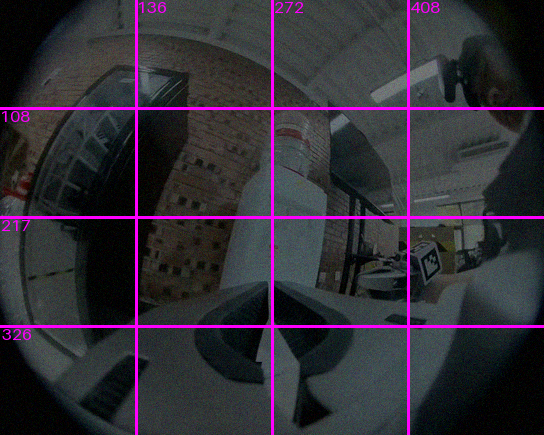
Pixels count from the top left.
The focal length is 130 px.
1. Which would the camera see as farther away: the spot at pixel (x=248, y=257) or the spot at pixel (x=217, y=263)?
spot at pixel (x=217, y=263)
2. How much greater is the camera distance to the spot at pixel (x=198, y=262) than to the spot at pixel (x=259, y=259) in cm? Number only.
21.6
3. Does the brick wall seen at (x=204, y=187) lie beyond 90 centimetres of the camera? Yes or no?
no
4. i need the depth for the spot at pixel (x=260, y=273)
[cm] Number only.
38.4
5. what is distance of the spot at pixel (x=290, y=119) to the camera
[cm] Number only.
57.8
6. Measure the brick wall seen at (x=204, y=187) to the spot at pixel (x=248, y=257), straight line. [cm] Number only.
51.1
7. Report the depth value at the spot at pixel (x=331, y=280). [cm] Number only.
114.5
